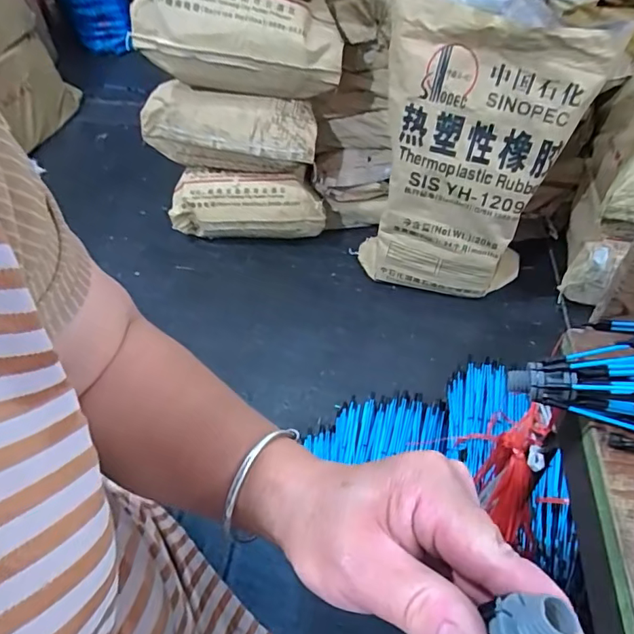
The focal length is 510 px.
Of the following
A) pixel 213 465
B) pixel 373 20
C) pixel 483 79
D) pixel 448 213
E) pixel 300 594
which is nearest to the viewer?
pixel 213 465

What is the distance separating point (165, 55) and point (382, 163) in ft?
2.360

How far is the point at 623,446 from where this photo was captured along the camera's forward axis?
27.9 cm

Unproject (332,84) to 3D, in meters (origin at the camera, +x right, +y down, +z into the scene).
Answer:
(0.051, -0.659, 1.488)

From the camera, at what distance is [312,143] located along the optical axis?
1.559 m

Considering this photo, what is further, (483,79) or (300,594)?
(483,79)

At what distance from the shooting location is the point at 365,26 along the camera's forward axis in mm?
1542

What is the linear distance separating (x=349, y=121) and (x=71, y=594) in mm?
1733

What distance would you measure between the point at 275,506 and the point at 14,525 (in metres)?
0.101

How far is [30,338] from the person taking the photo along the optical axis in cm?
17.6

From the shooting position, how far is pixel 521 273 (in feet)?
5.709

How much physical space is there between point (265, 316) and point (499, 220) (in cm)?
78.5

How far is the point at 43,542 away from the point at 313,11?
5.100 ft

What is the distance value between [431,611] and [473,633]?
15mm

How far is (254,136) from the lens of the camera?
1.559 meters

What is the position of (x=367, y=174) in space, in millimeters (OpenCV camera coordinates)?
(181, -492, 1785)

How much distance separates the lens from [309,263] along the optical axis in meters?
1.761

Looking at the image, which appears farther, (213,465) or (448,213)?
(448,213)

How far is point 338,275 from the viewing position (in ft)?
5.637

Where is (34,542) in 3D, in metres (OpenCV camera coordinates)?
(-0.083, 0.067, 0.152)

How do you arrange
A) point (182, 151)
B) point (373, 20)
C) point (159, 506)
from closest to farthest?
point (159, 506)
point (373, 20)
point (182, 151)

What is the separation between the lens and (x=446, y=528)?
0.170 m

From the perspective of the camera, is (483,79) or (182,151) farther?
(182,151)
